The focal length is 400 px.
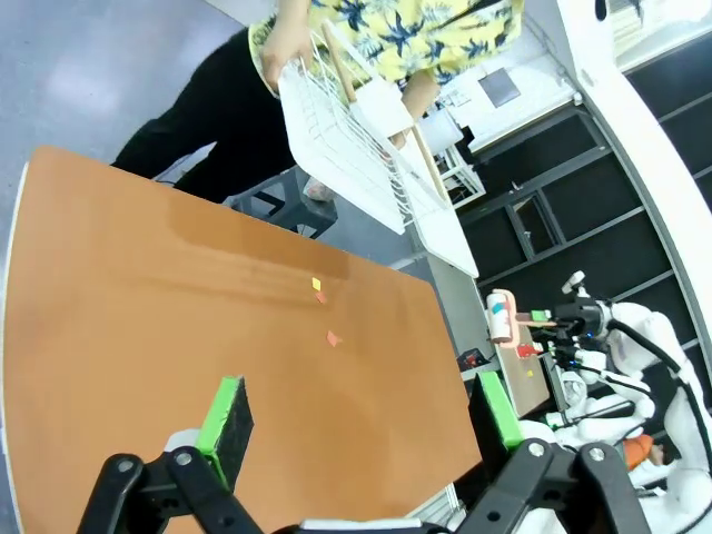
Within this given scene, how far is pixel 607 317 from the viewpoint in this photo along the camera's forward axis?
0.802 meters

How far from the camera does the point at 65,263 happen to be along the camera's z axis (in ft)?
1.252

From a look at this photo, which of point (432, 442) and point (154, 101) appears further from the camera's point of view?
point (154, 101)

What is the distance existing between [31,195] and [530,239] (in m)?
4.004

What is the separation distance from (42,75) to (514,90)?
153.63 inches

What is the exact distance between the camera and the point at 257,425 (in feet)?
1.715

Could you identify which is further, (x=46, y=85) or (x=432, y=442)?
(x=46, y=85)

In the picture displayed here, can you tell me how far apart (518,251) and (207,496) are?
13.382 feet

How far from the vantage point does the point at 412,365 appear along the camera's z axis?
0.981m

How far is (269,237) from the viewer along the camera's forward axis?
0.739 metres

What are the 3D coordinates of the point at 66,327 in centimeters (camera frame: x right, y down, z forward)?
(-31.3, 5.9, 35.5)

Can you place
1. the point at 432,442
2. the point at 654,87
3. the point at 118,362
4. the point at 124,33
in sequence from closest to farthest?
the point at 118,362
the point at 432,442
the point at 124,33
the point at 654,87

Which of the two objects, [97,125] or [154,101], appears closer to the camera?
[97,125]

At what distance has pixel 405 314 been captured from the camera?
108.1cm

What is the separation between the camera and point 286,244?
30.32 inches

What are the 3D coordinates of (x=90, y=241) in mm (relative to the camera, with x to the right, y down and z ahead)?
(-326, -38, 422)

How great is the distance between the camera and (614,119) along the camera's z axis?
326.7cm

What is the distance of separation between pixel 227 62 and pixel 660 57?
4.566m

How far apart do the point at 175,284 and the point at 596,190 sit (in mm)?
4021

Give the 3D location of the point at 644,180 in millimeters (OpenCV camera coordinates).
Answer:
(2729, -871, 3054)

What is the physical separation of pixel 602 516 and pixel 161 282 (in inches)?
20.88

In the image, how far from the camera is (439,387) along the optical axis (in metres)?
1.068

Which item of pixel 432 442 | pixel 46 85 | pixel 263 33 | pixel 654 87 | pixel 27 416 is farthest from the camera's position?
pixel 654 87
